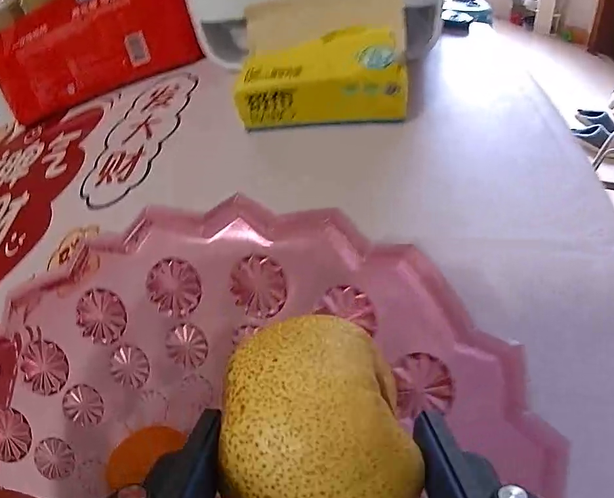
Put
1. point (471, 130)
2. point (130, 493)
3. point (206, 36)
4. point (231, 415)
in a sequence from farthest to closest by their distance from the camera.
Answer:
point (206, 36), point (471, 130), point (231, 415), point (130, 493)

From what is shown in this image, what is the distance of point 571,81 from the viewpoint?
1744mm

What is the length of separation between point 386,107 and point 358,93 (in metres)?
0.026

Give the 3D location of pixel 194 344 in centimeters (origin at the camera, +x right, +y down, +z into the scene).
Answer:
(-5.6, 4.6, 18.8)

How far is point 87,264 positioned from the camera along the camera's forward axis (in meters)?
0.180

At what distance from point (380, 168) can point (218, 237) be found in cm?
15.1

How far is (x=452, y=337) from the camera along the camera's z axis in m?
0.135

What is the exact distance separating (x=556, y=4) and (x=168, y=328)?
10.545 ft

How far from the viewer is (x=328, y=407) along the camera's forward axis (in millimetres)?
89

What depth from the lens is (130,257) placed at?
0.184 metres

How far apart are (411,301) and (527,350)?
95 millimetres

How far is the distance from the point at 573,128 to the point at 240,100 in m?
1.746

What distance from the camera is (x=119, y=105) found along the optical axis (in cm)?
42.1

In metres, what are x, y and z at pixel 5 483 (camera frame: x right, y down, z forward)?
(-0.156, 0.110, 0.133)

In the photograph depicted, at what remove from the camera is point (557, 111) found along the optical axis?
32.4 cm

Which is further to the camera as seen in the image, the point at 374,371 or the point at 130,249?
the point at 130,249

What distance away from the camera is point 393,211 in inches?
10.18

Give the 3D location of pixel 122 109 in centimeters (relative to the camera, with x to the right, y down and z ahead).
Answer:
(-21.1, -16.9, 41.2)

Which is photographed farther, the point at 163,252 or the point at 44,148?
the point at 44,148

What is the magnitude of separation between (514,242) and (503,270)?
0.083 feet

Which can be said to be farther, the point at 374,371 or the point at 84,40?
the point at 84,40

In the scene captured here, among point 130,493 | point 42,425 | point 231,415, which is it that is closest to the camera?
point 130,493

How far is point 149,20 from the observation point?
39.4 cm
